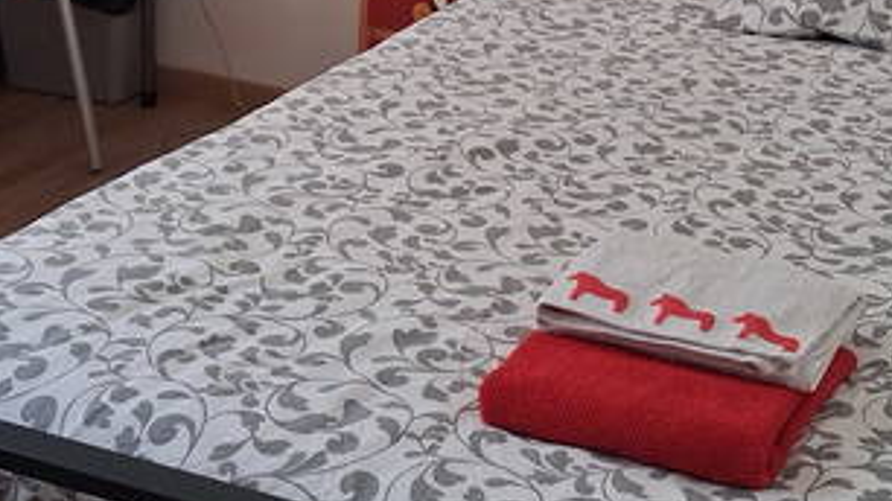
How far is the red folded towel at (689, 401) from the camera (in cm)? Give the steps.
Endpoints: (477, 389), (820, 410)
Physical size ≈ 30.7 cm
Size in pixels = √((820 - 477)² + (410 - 389)²) = 344 px
Focal length ≈ 1790 px
Depth = focal length × physical size / size in pixels = 1790 × 30.7 / 344 = 159.7 cm
